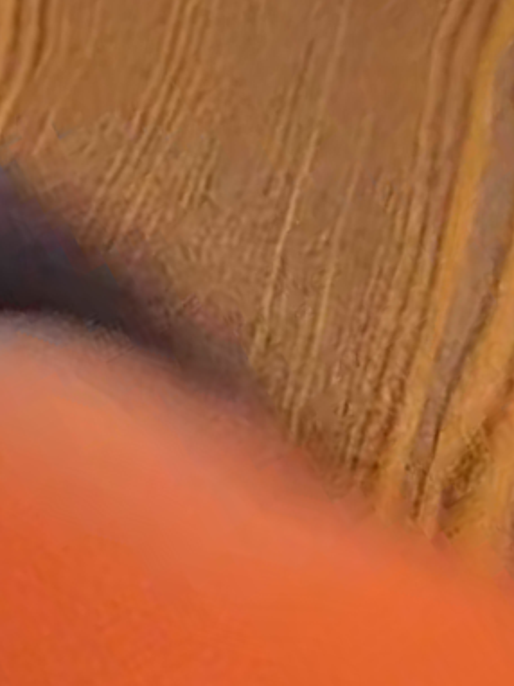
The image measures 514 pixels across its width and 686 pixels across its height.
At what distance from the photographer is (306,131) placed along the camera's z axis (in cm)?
30.5

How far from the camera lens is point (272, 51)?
12.76 inches

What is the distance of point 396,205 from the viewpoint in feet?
0.955

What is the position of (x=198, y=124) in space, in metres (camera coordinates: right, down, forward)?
(-0.013, -0.051, 0.309)

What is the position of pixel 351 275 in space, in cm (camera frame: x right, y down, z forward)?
(2.1, -1.5, 27.7)

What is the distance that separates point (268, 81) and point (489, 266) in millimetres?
78

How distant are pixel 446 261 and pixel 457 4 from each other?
0.302 ft

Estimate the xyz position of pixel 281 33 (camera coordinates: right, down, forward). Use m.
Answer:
(0.007, -0.078, 0.330)

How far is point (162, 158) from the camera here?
0.305 meters

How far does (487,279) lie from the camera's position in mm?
273

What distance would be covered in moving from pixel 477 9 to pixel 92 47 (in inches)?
3.90

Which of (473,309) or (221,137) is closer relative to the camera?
(473,309)

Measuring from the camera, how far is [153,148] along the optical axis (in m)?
0.307

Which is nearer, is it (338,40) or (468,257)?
(468,257)

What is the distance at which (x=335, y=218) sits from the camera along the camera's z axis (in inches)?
11.39

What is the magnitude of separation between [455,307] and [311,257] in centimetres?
3.4

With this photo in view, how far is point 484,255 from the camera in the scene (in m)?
0.278

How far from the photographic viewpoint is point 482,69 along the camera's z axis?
12.70 inches

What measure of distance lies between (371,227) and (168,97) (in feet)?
0.209
